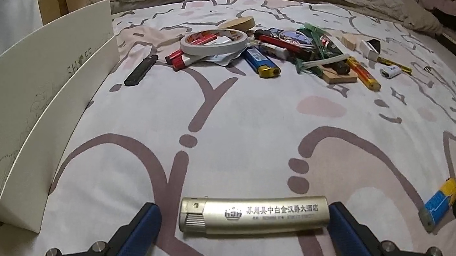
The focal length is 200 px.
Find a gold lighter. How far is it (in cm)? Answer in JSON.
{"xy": [252, 215], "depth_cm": 9.4}
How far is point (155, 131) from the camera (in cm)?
14.8
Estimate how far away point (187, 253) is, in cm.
8.9
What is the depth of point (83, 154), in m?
0.131
